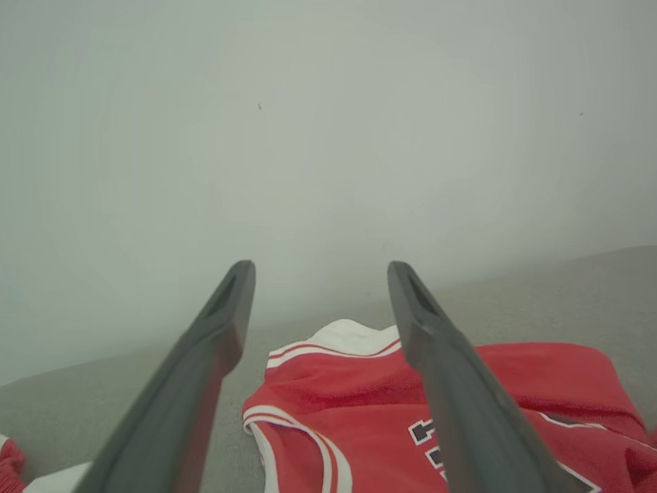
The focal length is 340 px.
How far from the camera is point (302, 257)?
1.866 ft

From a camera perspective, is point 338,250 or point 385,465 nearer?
point 385,465

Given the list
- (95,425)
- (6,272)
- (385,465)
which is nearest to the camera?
(385,465)

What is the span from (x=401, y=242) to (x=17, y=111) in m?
0.595

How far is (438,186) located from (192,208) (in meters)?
0.410

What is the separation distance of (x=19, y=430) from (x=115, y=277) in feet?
0.804

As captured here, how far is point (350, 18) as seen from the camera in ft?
1.516

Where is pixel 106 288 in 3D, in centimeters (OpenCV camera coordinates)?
(-35.0, 6.6, 49.6)

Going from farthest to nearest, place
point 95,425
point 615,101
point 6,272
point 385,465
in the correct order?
point 615,101 → point 6,272 → point 95,425 → point 385,465

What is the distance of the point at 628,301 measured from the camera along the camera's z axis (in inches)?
17.41

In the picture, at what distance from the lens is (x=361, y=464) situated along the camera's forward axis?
8.31 inches

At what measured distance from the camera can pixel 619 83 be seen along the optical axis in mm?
616

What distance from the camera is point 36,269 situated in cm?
46.0

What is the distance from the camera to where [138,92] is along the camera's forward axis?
16.67 inches

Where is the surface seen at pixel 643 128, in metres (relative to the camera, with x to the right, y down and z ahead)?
(0.627, -0.235, 0.668)

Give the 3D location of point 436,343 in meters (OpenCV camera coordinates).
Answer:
(0.026, 0.023, 0.078)

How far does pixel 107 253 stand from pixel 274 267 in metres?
0.258

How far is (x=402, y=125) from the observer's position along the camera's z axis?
21.09 inches

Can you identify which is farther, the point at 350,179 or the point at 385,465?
the point at 350,179

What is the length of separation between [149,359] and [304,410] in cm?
22.5

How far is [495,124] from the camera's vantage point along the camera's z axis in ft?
1.897

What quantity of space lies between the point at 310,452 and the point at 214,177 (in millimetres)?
394
